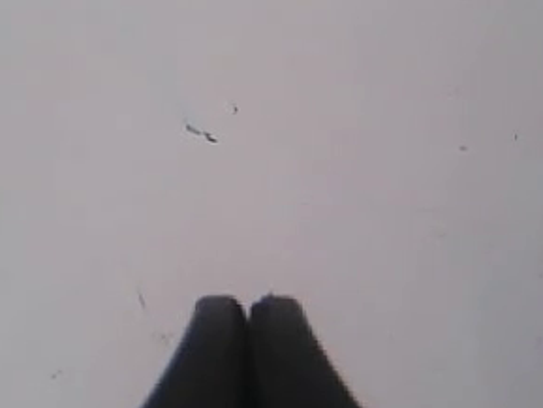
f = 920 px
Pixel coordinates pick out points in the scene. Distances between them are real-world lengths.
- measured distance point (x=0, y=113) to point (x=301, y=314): 15 cm
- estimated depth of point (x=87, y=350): 30 cm
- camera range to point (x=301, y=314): 30 cm
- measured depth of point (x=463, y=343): 30 cm
